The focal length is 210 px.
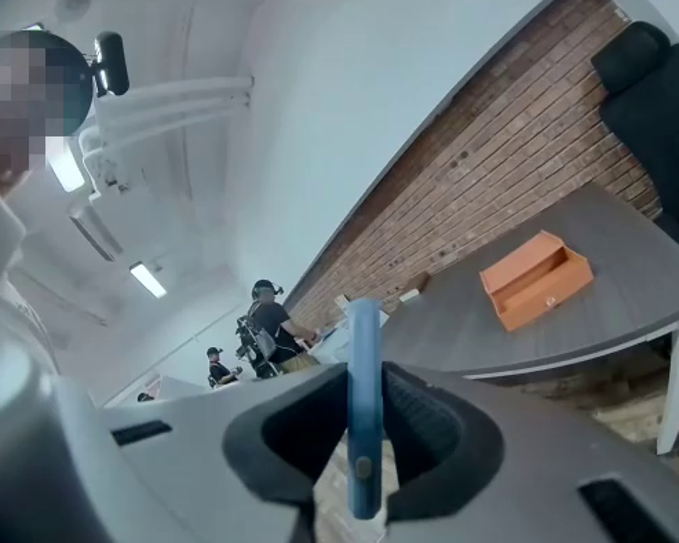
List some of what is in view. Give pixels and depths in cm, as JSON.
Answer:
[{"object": "box", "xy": [537, 279], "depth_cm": 40.5}]

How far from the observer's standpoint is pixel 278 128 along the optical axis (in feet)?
4.39

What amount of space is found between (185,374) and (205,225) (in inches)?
115.62

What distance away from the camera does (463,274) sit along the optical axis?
87.0 centimetres

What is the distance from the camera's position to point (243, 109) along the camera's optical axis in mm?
1433

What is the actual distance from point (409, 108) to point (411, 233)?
70.9 centimetres

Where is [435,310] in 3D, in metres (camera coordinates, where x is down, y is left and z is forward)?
(0.170, -0.404, 0.808)

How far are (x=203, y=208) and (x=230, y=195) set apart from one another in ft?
1.67

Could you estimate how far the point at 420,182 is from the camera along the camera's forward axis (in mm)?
1008

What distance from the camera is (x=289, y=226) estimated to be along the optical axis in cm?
188.6

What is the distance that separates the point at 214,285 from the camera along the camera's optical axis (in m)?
4.21

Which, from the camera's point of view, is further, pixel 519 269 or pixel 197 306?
pixel 197 306

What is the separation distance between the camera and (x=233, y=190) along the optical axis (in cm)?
240.0

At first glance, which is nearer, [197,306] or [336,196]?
[336,196]

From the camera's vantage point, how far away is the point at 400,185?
43.44 inches

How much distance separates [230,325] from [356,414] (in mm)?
4777

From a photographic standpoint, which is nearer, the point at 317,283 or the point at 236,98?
the point at 236,98

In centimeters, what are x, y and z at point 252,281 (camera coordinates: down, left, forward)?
(19.6, 161.0, 375.9)
